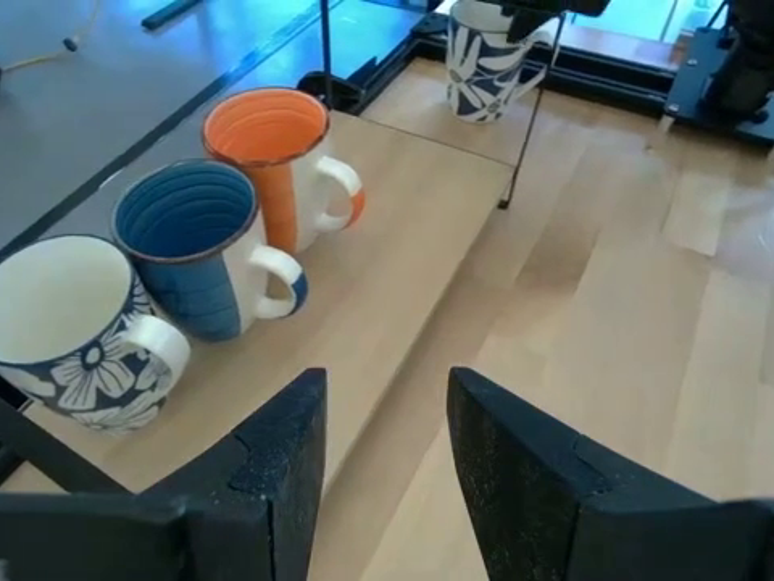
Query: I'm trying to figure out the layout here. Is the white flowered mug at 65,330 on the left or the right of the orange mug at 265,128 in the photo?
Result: left
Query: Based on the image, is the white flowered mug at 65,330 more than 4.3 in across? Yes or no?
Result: no
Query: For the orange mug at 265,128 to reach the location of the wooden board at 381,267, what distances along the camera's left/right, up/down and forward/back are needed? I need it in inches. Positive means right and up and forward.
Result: 3.4, -3.9, 1.1
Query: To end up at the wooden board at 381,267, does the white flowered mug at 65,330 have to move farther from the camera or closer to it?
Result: farther
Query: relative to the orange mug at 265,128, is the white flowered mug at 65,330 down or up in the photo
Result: down
